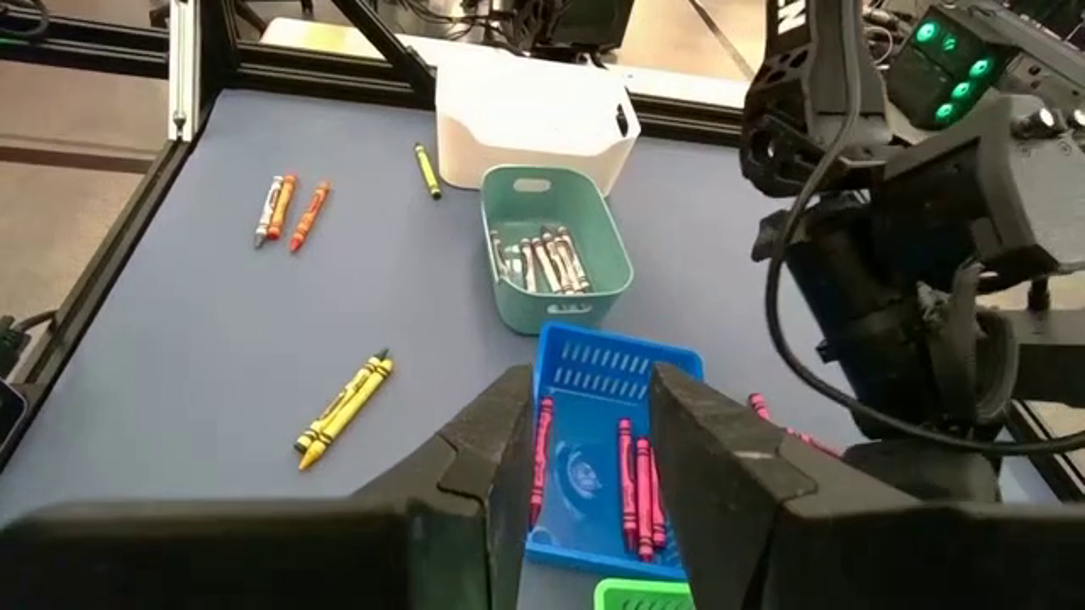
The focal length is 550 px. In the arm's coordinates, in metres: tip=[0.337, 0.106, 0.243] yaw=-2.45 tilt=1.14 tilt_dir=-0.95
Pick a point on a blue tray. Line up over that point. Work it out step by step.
Blue tray: at (594, 363)
Going straight down, the gripper lands: below the image
Offset right in the image ≈ 0.059 m
Offset up in the image ≈ 0.177 m
Image right, in the arm's axes = (cos(yaw), sin(yaw)) = (cos(-2.45), sin(-2.45)) = (-0.770, -0.638)
Image up, in the arm's axes = (-sin(yaw), cos(yaw)) = (0.638, -0.770)
Move = offset right × image right + offset up × image up = 0.059 × (-0.770, -0.638) + 0.177 × (0.638, -0.770) = (0.067, -0.174) m
New position = tip + move = (0.337, 0.106) + (0.067, -0.174) = (0.404, -0.068) m
Distance to move = √(0.067² + (-0.174)²) = 0.186 m
Lined up before moving (within 0.02 m)? 0.186 ≥ 0.02, so no
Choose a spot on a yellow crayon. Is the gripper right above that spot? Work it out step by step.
Yellow crayon: at (344, 414)
Going straight down, the gripper lands: below the image
Offset right in the image ≈ -0.103 m
Offset up in the image ≈ 0.134 m
Image right, in the arm's axes = (cos(yaw), sin(yaw)) = (cos(-2.45), sin(-2.45)) = (-0.770, -0.638)
Image up, in the arm's axes = (-sin(yaw), cos(yaw)) = (0.638, -0.770)
Move = offset right × image right + offset up × image up = -0.103 × (-0.770, -0.638) + 0.134 × (0.638, -0.770) = (0.165, -0.037) m
New position = tip + move = (0.337, 0.106) + (0.165, -0.037) = (0.502, 0.069) m
Distance to move = √(0.165² + (-0.037)²) = 0.169 m
Lined up (within 0.02 m)? 0.169 ≥ 0.02, so no
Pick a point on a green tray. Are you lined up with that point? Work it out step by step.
Green tray: at (533, 195)
Going straight down, the gripper lands: below the image
Offset right in the image ≈ 0.015 m
Offset up in the image ≈ 0.361 m
Image right, in the arm's axes = (cos(yaw), sin(yaw)) = (cos(-2.45), sin(-2.45)) = (-0.770, -0.638)
Image up, in the arm's axes = (-sin(yaw), cos(yaw)) = (0.638, -0.770)
Move = offset right × image right + offset up × image up = 0.015 × (-0.770, -0.638) + 0.361 × (0.638, -0.770) = (0.219, -0.288) m
New position = tip + move = (0.337, 0.106) + (0.219, -0.288) = (0.556, -0.182) m
Distance to move = √(0.219² + (-0.288)²) = 0.362 m
Lined up (within 0.02 m)? 0.362 ≥ 0.02, so no
